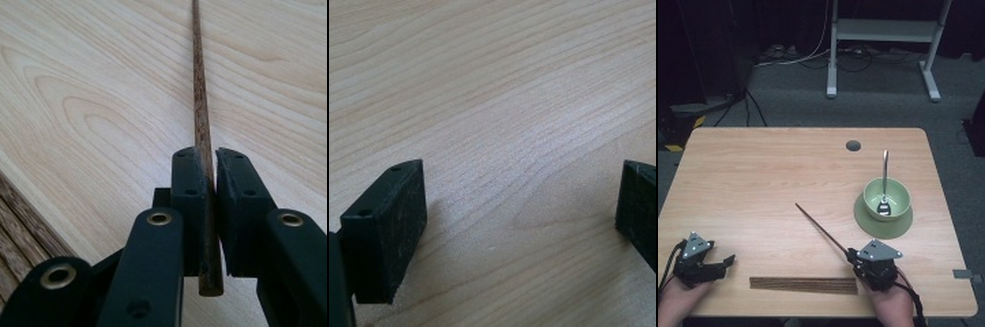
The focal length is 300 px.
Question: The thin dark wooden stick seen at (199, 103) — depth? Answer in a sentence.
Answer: The camera is 0.160 m from the thin dark wooden stick seen at (199, 103).

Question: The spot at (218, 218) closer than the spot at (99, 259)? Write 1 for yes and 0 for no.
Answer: 1

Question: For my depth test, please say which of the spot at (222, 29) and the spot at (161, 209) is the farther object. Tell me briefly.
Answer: My answer is the spot at (222, 29).

